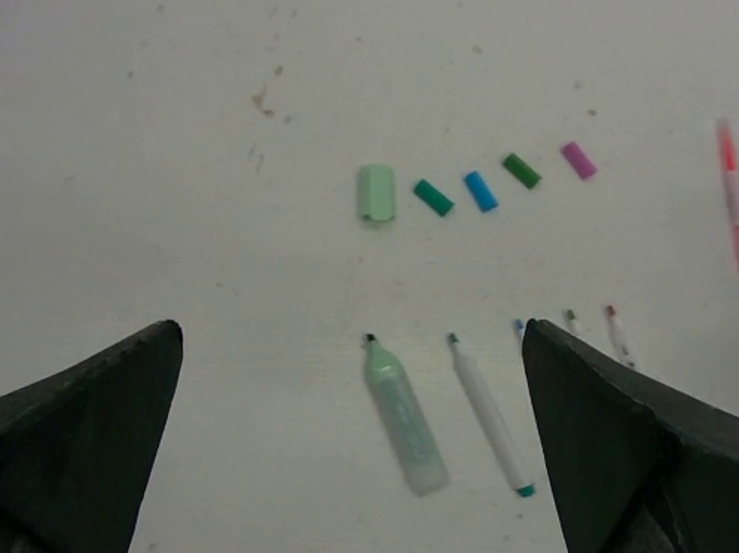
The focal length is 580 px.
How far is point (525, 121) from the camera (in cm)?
46.3
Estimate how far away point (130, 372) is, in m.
0.115
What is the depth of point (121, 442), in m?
0.110
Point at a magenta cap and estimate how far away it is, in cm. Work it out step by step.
Position in the image: (585, 168)
Edges: (565, 145), (591, 175)
Size in pixels = √((591 - 565)² + (175 - 145)²) = 40 px
Actual size ≈ 3.1 cm
Depth = focal length · actual size / size in pixels = 580 · 3.1 / 40 = 45.0 cm
